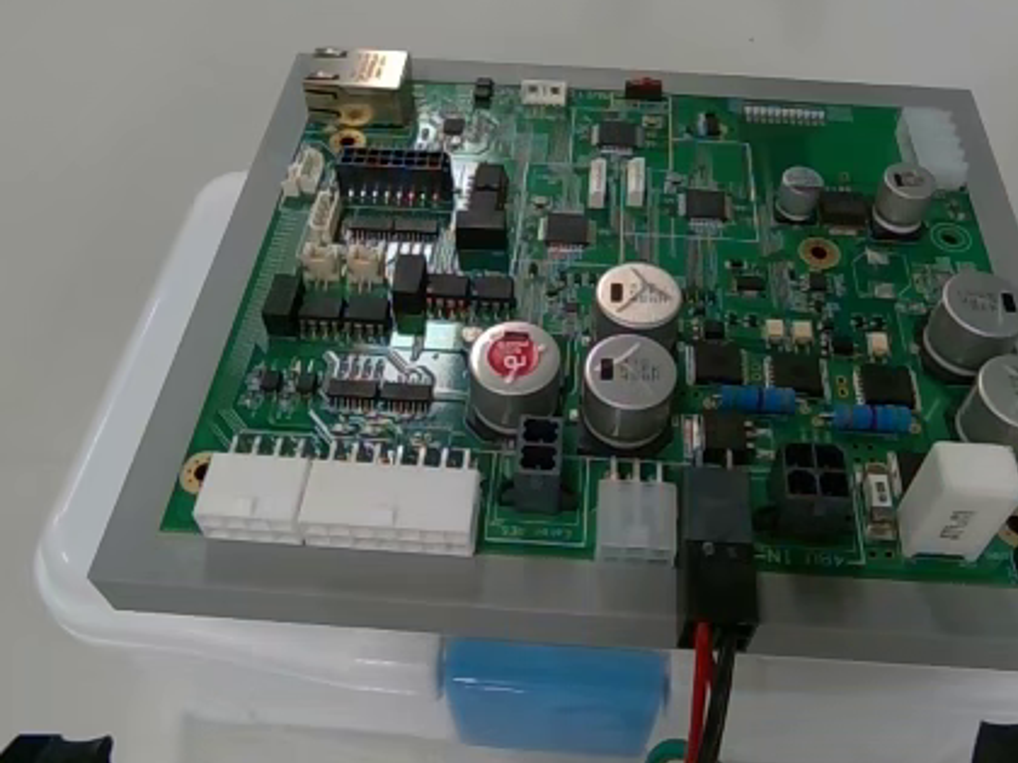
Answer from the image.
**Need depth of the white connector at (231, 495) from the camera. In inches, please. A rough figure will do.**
7 in.

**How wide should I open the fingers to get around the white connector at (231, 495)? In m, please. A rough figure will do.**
0.02 m.

